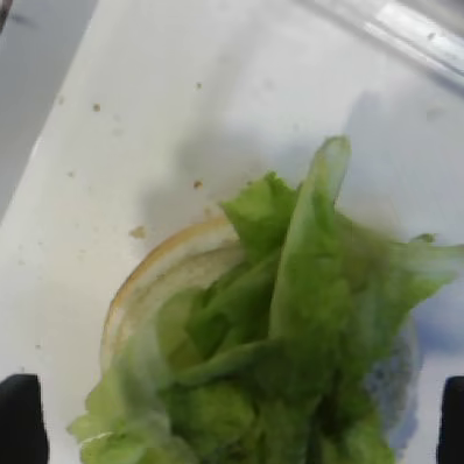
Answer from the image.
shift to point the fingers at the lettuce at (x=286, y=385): 10 millimetres right, then 0 millimetres up
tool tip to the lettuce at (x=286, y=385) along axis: 12 millimetres
